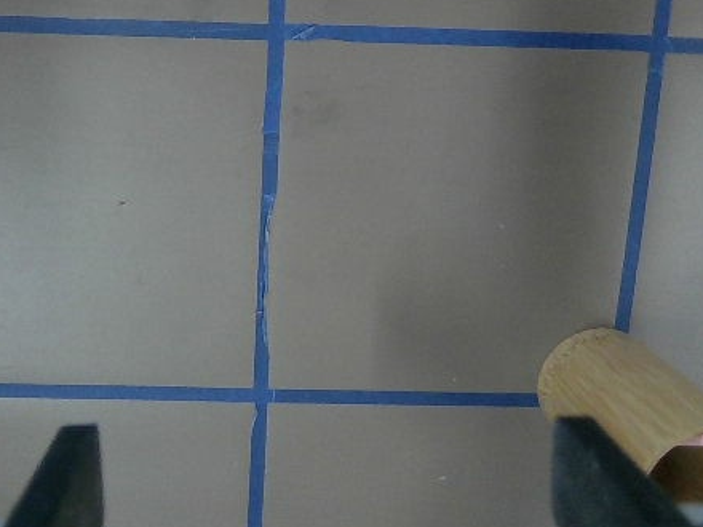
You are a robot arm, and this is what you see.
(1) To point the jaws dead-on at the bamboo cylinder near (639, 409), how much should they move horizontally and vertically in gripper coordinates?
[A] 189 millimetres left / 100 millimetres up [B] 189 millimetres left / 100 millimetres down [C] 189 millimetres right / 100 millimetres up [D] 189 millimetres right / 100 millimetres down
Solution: [D]
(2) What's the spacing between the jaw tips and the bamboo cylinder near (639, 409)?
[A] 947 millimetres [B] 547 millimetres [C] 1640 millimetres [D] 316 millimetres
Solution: [D]
